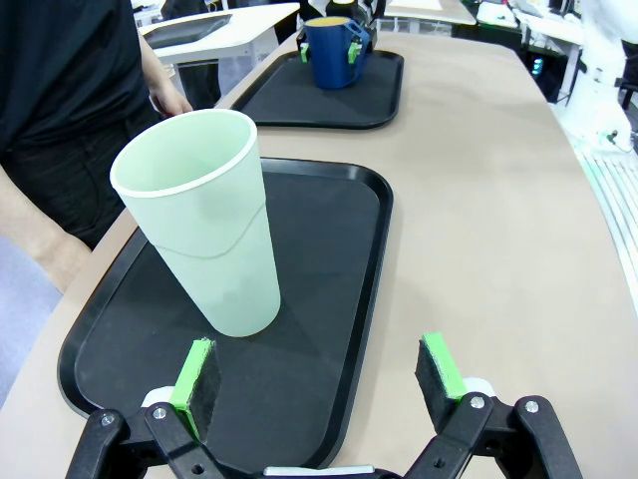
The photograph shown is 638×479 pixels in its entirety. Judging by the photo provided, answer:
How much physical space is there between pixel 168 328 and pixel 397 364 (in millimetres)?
195

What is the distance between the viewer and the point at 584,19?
1.755ft

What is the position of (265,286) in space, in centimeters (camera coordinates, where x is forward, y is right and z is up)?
(25.8, -3.8, -3.0)

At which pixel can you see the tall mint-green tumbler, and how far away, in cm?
(205, 240), 18.7 cm

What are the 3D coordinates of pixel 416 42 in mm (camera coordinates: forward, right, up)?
(773, 243, 504)

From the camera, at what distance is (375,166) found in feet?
1.409

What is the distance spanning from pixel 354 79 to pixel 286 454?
0.579 metres

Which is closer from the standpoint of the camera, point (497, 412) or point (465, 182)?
point (497, 412)

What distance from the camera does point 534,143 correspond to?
0.451 m

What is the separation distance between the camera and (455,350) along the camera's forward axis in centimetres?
26.3

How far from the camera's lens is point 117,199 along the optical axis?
49.8 cm

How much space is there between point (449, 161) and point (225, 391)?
36.5cm

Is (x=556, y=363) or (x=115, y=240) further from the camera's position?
(x=115, y=240)

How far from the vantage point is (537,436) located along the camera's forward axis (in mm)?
71

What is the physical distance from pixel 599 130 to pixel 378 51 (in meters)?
0.557

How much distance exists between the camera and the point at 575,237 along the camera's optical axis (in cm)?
32.9

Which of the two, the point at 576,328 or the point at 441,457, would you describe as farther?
the point at 576,328

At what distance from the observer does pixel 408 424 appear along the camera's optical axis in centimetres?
22.8
